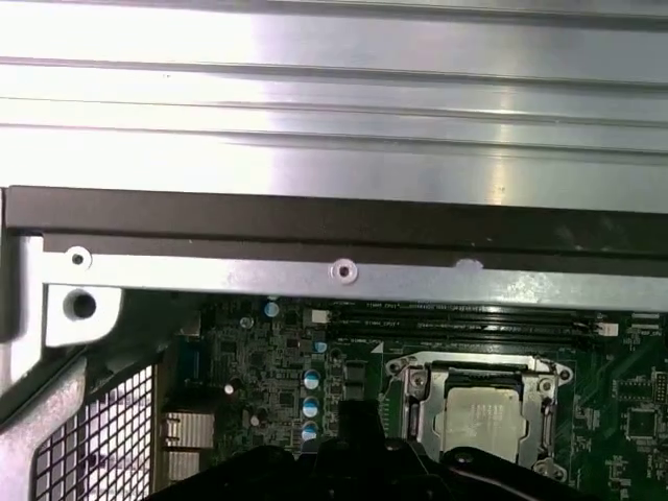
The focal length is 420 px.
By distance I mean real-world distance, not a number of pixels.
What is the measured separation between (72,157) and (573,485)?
34.4 centimetres

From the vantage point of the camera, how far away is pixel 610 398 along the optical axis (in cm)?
22.9

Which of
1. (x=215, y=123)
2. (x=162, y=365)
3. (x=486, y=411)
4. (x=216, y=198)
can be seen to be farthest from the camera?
(x=215, y=123)

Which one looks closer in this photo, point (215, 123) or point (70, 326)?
point (70, 326)

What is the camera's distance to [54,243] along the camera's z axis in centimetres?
7.8

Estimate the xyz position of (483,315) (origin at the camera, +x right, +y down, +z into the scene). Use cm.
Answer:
(8.2, 3.2, 22.4)

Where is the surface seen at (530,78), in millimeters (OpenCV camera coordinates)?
(116, -104, 240)

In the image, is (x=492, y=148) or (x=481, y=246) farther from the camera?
(x=492, y=148)

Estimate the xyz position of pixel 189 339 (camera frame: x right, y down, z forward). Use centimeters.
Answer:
(-7.7, 4.5, 22.3)

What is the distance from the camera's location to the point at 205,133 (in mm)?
242

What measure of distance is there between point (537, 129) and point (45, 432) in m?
0.266

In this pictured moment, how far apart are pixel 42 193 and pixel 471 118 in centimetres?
22.7

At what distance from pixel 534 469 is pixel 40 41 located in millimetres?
372

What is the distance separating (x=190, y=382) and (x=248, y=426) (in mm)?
40

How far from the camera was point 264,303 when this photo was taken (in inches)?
8.96

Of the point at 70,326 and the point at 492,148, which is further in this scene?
the point at 492,148

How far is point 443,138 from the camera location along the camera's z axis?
0.804ft

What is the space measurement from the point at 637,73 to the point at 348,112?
171 mm

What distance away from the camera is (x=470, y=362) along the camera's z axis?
226 mm

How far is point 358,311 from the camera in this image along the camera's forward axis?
0.738ft

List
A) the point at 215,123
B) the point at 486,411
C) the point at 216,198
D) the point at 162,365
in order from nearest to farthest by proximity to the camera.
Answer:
the point at 216,198, the point at 162,365, the point at 486,411, the point at 215,123

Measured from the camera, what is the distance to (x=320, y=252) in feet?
0.253

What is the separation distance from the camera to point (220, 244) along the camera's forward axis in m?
0.077
